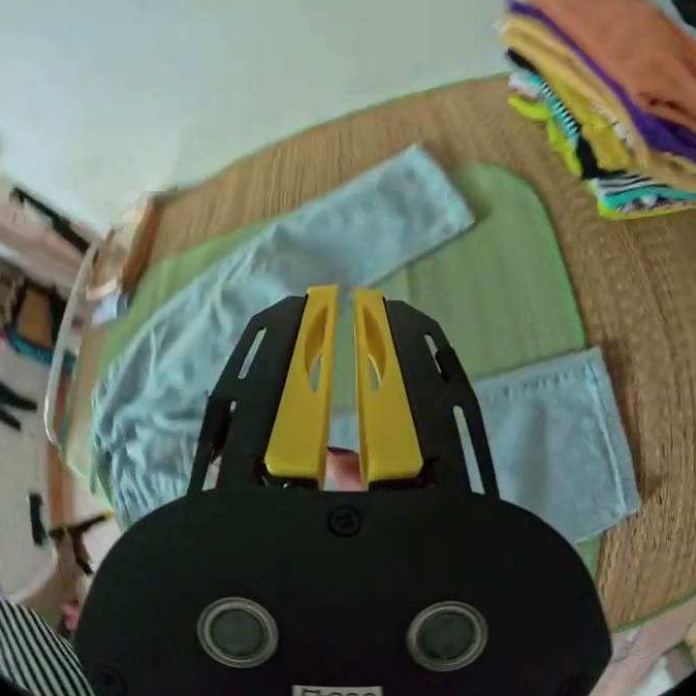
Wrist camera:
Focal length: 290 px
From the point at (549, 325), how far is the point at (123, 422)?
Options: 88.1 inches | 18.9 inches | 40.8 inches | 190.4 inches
40.8 inches
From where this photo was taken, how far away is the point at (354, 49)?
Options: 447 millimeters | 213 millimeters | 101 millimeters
447 millimeters
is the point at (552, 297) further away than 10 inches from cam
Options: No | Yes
Yes
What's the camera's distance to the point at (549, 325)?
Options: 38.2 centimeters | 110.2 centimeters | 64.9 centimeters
38.2 centimeters
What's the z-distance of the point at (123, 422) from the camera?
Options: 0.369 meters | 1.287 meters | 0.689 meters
0.689 meters
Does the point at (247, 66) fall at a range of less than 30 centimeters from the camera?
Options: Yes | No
No
